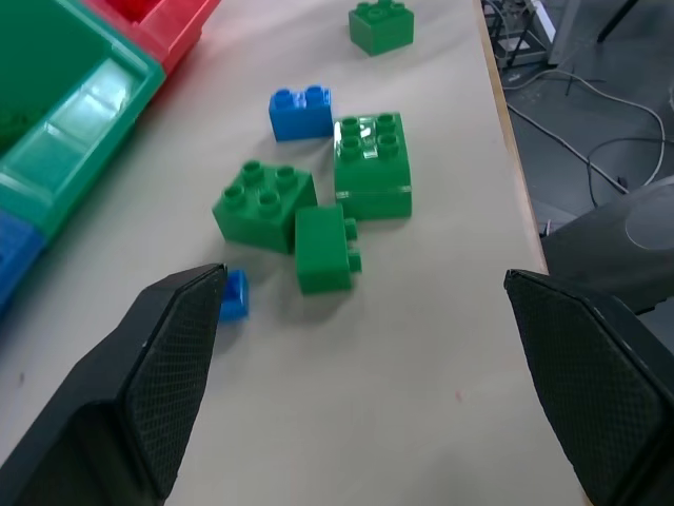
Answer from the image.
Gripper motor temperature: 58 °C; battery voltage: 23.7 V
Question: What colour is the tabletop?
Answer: The tabletop is white or light grey.

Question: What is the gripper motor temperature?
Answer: The gripper motor temperature is 58 °C.

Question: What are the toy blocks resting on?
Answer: On the table.

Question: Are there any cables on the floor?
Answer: Yes, there are.

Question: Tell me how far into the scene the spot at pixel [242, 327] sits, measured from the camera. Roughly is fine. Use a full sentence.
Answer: The camera sees the spot at pixel [242, 327] at a depth of 156 millimetres.

